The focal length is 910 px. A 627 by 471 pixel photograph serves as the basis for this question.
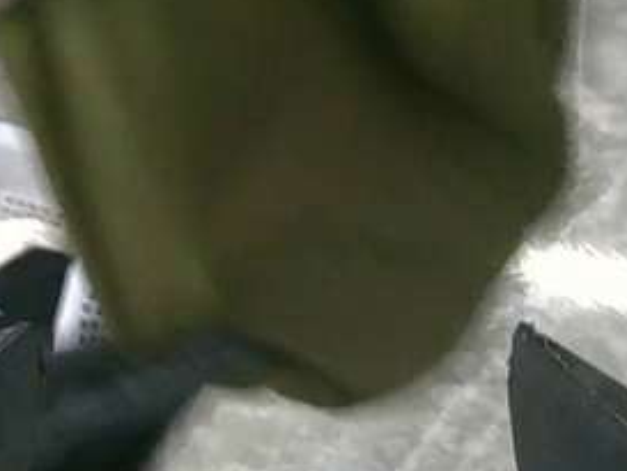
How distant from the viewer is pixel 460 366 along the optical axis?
551 millimetres

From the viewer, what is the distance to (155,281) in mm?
204

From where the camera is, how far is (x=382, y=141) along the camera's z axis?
0.211m

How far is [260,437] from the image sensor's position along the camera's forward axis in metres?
0.616

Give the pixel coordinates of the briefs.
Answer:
(285, 127)

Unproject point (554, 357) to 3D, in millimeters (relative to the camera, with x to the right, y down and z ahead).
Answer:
(33, 17, 125)

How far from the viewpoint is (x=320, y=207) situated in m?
0.211

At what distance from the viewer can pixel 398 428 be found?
1.857 feet

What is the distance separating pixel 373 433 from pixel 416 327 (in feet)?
1.173

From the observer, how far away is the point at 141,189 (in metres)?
0.190

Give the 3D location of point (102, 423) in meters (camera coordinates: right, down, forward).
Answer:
(-0.051, 0.045, 0.215)

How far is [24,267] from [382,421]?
0.292m

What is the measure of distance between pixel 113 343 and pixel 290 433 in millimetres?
406

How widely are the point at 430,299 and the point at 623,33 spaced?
0.367 meters

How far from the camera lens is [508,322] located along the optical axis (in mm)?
540
